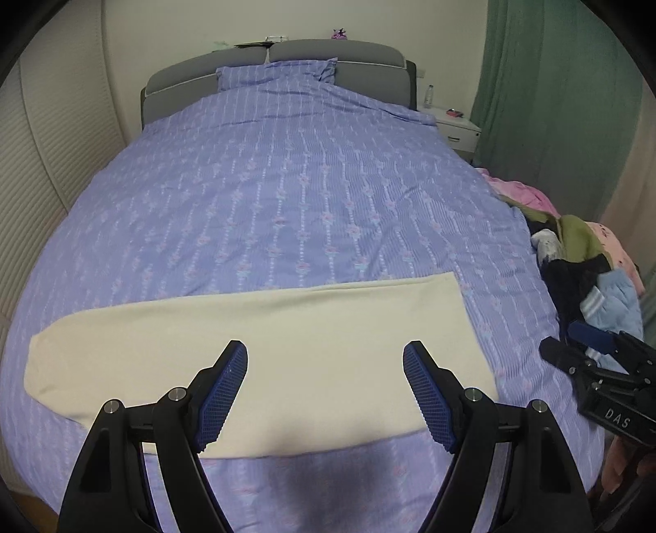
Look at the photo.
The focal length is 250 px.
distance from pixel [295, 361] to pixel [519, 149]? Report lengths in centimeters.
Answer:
176.4 centimeters
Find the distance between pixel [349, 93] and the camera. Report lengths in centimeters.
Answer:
103.8 centimeters
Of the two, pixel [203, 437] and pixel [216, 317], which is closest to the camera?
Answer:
Pixel [203, 437]
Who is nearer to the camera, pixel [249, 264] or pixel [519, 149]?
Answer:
Pixel [249, 264]
